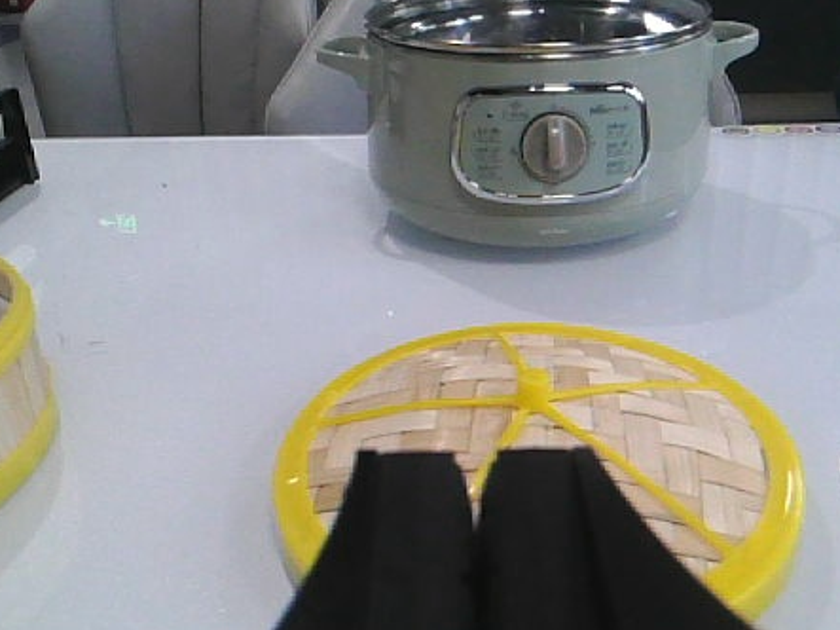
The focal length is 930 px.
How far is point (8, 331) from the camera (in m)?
0.411
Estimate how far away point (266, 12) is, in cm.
141.1
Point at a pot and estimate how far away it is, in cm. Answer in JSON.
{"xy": [537, 90], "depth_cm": 55.2}
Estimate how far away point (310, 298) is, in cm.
58.0
